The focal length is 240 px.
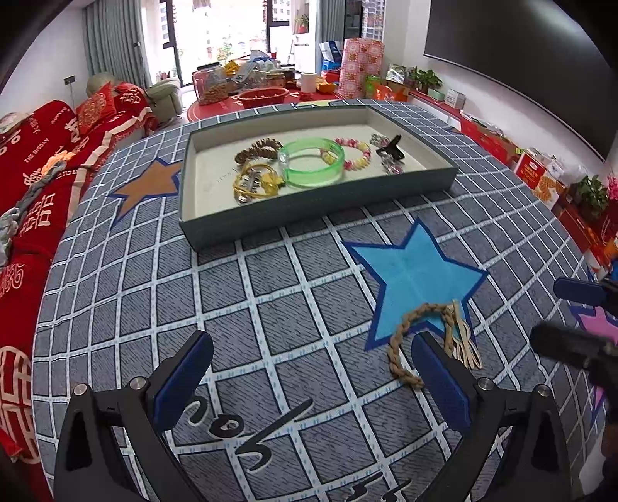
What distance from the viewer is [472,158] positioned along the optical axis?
1.034 feet

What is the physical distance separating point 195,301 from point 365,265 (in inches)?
5.12

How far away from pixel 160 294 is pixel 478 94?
2.397m

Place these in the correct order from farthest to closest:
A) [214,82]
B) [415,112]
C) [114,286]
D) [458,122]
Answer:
[458,122] → [214,82] → [415,112] → [114,286]

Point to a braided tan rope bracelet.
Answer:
(396, 350)

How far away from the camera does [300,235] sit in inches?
7.67

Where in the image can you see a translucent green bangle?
(311, 162)

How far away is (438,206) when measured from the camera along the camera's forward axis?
0.224 m

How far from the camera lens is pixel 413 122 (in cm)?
38.8

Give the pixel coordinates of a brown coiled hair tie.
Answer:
[258,149]

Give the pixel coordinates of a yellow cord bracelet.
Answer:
[255, 185]

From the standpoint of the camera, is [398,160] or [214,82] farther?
[214,82]

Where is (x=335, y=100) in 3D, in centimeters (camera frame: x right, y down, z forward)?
(5.3, -36.6, 44.0)

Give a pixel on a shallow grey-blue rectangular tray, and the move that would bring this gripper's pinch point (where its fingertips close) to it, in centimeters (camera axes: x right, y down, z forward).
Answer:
(309, 211), offset (-0.2, -7.9, 6.5)

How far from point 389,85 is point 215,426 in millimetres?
2722

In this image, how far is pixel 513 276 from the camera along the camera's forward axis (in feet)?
0.566

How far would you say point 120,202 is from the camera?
233 millimetres

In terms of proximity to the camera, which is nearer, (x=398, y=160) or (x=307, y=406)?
(x=307, y=406)

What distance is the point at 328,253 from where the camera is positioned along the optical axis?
18.5 centimetres

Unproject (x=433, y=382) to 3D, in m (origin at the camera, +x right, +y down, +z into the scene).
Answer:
(0.050, 0.049, 0.081)

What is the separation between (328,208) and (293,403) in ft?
0.505

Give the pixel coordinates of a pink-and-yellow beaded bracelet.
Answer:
(353,153)

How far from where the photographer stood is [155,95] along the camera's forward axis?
1.443 m
